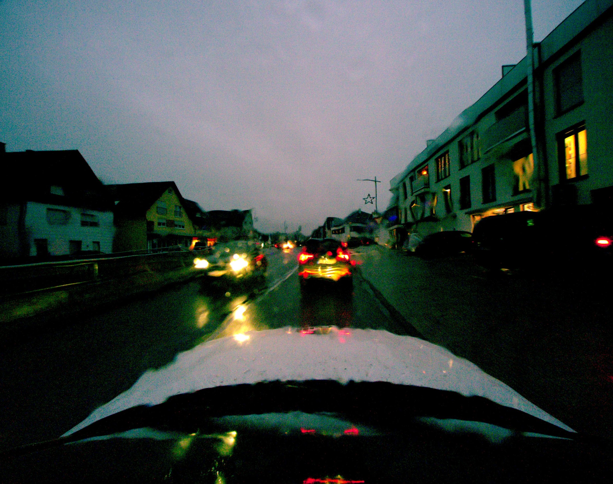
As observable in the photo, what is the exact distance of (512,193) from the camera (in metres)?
13.6

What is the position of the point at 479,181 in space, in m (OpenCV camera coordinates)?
(12.02, -4.18, 16.35)

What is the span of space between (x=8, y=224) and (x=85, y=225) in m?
6.04

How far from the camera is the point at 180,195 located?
41.2 meters

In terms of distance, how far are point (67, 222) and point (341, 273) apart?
3257cm

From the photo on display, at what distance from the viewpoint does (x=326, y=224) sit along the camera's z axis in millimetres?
7368

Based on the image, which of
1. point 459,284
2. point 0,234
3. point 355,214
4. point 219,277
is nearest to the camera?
point 459,284

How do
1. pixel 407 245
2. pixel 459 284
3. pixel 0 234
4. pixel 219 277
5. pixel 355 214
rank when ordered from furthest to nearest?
1. pixel 355 214
2. pixel 0 234
3. pixel 407 245
4. pixel 219 277
5. pixel 459 284

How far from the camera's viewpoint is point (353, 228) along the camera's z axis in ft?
239

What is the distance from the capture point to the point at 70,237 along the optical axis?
2499cm

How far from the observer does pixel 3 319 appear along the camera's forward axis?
166 inches

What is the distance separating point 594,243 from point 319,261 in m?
5.82

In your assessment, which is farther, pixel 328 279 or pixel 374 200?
pixel 374 200

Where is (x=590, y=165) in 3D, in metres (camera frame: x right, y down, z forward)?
(11.72, -3.13, 9.61)

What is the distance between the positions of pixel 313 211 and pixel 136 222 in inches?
1468

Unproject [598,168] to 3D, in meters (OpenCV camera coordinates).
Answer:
(11.73, -2.92, 9.35)

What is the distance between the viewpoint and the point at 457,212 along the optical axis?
19014mm

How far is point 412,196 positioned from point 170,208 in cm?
3834

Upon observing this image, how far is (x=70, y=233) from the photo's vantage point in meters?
25.0

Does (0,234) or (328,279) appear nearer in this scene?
(328,279)

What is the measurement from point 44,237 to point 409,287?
109ft

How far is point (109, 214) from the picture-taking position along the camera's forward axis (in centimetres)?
2978

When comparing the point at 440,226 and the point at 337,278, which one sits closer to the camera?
the point at 337,278
